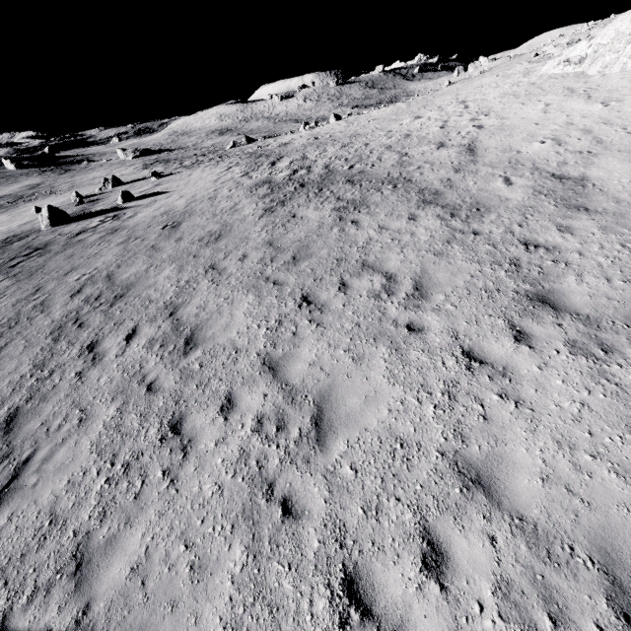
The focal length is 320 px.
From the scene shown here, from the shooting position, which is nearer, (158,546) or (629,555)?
(629,555)

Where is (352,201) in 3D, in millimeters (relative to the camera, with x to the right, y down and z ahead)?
(1493, -4599, 12742)

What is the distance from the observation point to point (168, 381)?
6.99 m

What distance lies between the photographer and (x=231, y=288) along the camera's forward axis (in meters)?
9.30

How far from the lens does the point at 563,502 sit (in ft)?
13.3

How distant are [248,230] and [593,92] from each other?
17.7 m

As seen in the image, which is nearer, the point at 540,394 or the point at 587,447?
the point at 587,447

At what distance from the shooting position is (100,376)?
7.49 meters

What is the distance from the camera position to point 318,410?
5.76 metres

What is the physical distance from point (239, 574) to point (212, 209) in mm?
14944

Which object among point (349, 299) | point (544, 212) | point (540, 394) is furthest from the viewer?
point (544, 212)

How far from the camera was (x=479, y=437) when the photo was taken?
4848mm

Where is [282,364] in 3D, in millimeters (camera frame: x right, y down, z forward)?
(-706, 1043, 6742)

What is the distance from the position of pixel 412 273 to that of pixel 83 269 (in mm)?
12232

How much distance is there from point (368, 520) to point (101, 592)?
3.79 m

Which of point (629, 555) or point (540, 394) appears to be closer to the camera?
point (629, 555)

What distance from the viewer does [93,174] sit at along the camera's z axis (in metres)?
51.8

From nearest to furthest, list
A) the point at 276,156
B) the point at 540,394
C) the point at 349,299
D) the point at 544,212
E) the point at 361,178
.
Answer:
1. the point at 540,394
2. the point at 349,299
3. the point at 544,212
4. the point at 361,178
5. the point at 276,156

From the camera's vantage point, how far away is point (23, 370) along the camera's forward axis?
810 centimetres

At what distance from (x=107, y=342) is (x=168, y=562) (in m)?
5.94

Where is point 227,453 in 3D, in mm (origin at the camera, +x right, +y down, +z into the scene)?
(-1537, 2396, 5496)

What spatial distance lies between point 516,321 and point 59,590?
28.5ft

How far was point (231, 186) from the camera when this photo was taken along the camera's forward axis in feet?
62.3
